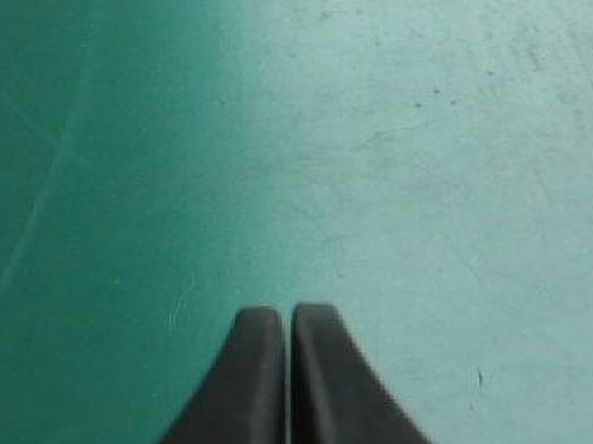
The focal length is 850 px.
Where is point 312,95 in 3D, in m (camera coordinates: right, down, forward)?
(0.008, -0.061, 0.411)

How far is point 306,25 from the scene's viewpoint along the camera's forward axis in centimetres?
44.3

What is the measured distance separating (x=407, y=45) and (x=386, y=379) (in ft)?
0.613

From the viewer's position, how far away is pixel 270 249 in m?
0.356

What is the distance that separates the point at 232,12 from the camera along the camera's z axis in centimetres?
45.0

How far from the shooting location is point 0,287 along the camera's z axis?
0.345 meters

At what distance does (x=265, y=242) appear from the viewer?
14.07 inches

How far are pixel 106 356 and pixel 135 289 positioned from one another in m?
0.030

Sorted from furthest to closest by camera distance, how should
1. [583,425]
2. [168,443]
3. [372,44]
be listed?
[372,44] → [583,425] → [168,443]

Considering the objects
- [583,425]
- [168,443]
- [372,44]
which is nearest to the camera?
[168,443]

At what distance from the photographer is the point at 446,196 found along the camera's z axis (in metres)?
0.372

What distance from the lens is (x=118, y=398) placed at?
0.316 meters

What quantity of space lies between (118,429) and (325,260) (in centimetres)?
10.4

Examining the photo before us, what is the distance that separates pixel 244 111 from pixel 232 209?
0.197 ft

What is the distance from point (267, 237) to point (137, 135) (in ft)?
0.281

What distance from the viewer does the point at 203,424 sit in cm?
8.7

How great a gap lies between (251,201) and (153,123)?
0.222ft

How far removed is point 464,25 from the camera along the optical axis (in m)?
0.442

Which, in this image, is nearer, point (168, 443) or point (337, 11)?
point (168, 443)

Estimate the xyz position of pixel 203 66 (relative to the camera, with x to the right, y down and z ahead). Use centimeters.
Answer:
(-4.7, -7.8, 42.4)

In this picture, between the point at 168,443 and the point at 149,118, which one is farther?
the point at 149,118

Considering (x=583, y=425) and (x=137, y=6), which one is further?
(x=137, y=6)

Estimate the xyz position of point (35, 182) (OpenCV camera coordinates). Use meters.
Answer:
(-0.116, -0.018, 0.379)
